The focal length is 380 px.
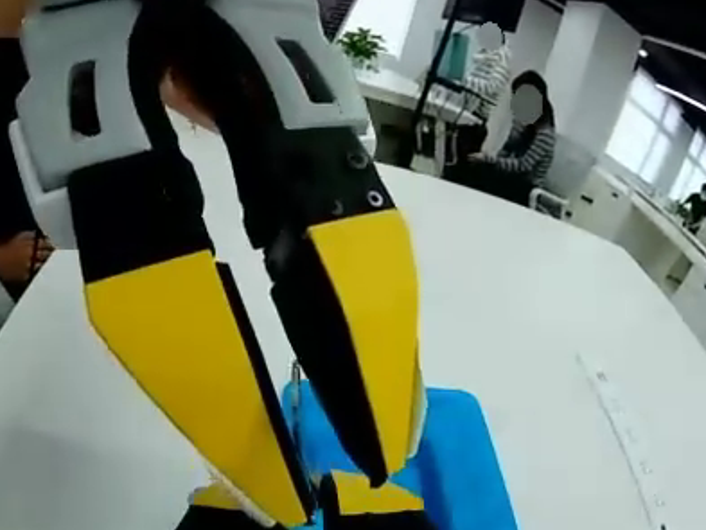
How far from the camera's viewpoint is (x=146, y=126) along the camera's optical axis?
0.059 metres

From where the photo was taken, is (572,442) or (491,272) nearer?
(572,442)

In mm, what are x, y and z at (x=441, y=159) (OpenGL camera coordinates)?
(550, 657, -2247)

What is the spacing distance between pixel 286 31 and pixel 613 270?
875 mm

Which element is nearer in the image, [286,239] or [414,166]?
[286,239]

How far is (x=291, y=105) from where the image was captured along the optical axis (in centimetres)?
7.6

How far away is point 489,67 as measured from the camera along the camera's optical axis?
6.605 ft

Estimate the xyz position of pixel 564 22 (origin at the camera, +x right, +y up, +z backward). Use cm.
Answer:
(249.3, 281.2, -319.0)

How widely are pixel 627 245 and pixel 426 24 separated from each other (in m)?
3.070

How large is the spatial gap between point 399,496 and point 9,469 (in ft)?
0.717

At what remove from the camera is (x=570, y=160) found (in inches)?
74.55

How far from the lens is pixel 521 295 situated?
460mm

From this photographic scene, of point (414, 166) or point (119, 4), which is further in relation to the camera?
point (414, 166)

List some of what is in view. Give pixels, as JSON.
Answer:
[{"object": "tweezers", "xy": [297, 388]}]

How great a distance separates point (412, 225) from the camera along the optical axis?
520mm

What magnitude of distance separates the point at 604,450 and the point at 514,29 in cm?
169.6

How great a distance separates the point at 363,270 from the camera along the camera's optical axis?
67 millimetres

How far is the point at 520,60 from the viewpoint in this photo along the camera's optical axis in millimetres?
3819
